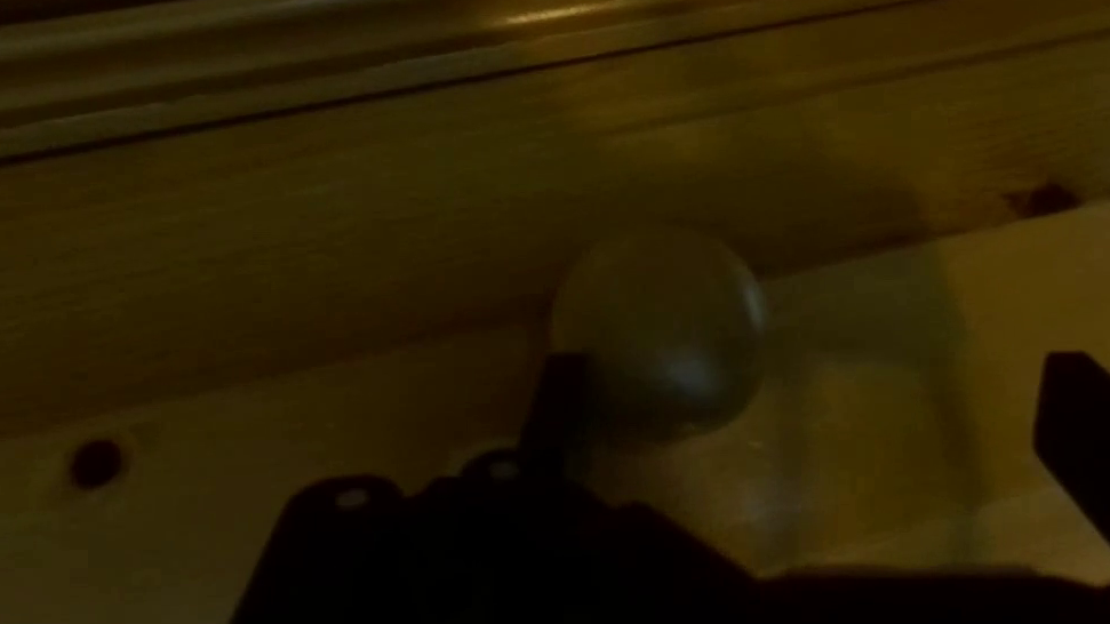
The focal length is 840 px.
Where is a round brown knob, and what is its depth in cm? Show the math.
Position in the image: (667, 312)
Endpoints: (645, 441), (669, 228)
Apparent size = √((669 − 645)² + (441 − 228)²) = 214 px
Physical size ≈ 4.4 cm
Depth = focal length × physical size / apparent size = 840 × 4.4 / 214 = 17.3 cm
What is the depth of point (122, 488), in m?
0.159
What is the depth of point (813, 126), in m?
0.210
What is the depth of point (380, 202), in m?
0.186
